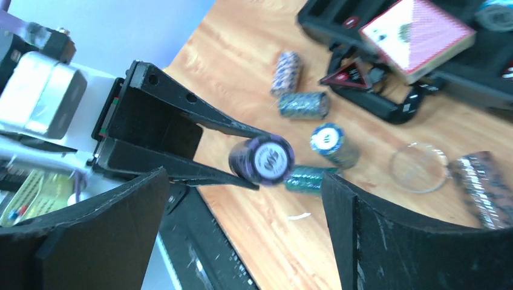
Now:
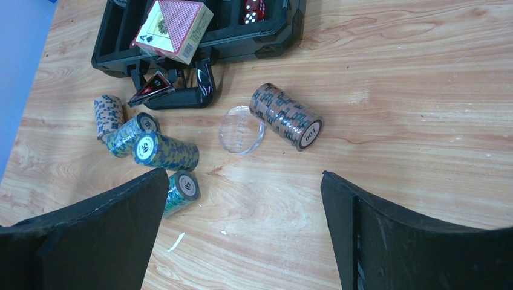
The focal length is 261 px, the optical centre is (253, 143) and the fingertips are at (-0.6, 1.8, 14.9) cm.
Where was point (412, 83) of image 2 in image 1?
out of view
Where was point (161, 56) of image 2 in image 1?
[379, 59]
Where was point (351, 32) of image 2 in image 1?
out of view
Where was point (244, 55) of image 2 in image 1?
[470, 100]
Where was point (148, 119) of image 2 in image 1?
[325, 100]
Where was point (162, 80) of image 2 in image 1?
[360, 72]
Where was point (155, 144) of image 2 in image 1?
[339, 143]
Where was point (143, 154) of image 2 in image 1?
[322, 143]
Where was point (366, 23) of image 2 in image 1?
out of view
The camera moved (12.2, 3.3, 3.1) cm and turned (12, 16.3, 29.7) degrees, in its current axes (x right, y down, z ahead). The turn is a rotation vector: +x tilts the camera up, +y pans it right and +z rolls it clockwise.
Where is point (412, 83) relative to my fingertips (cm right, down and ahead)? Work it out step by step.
Same point in image 1: out of view, so can't triangulate
Depth by eye: about 23.2 cm
Right of the camera: about 14.3 cm
Down from the camera: about -5.5 cm
Offset = (right, down, depth) - fingertips = (14.3, -5.5, 23.2) - (-0.6, 1.8, 14.9) = (14.9, -7.3, 8.3) cm
Would closing now pinch that exact spot? no
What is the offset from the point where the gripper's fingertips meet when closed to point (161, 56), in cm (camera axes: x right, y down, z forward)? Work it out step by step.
Same point in image 1: (379, 59)
Lens distortion: small
Corrected for the turn = (379, 59) rotated by (-12, -16.3, -29.7) degrees = (258, 91)
Disparity in x = 258 - 161 = 97 px
Pixels from centre = 258 - 253 = 5 px
Depth = (focal length * move right - pixels from centre * move ahead) / disparity = (261 * 12.2 - 5 * 3.1) / 97 = (3184.2 - 15.5) / 97 = 3168.7 / 97 = 32.7 cm
Right of the camera: about -11.7 cm
Down from the camera: about -11.0 cm
Offset = (right, down, depth) - fingertips = (-11.7, -11.0, 32.7) - (-0.6, 1.8, 14.9) = (-11.1, -12.8, 17.8) cm
Would closing now pinch that exact spot? no
